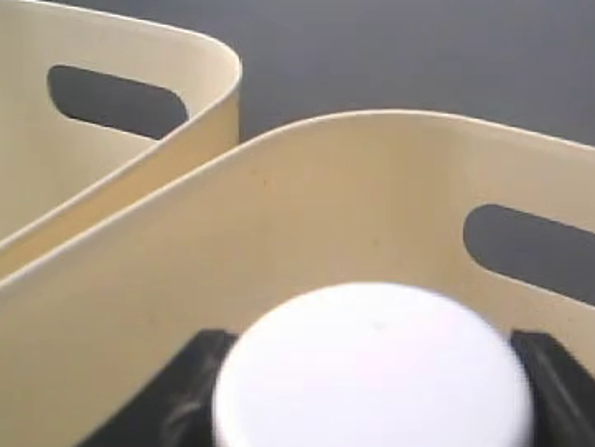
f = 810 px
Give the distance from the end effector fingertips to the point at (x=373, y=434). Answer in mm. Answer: 30
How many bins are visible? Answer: Two bins
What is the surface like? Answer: It is a plain dark grey surface.
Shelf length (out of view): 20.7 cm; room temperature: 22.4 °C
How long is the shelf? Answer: The shelf is 20.7 cm long.
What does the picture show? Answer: A round white object held close to the camera in front of two cream-coloured bins with handle holes, against a dark grey background.
